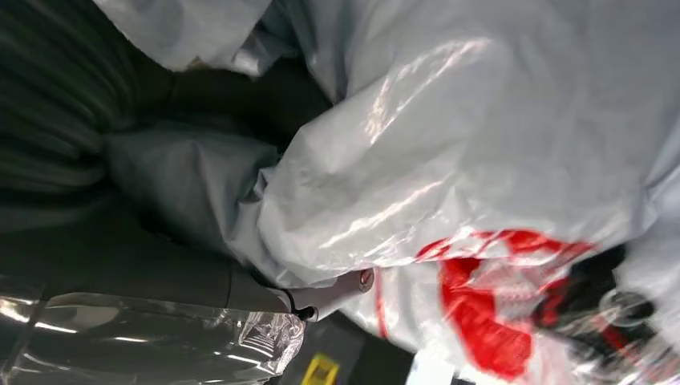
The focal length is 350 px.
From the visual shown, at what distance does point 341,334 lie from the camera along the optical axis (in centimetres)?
24.9

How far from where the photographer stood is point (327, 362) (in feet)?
0.79

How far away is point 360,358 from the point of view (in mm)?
246
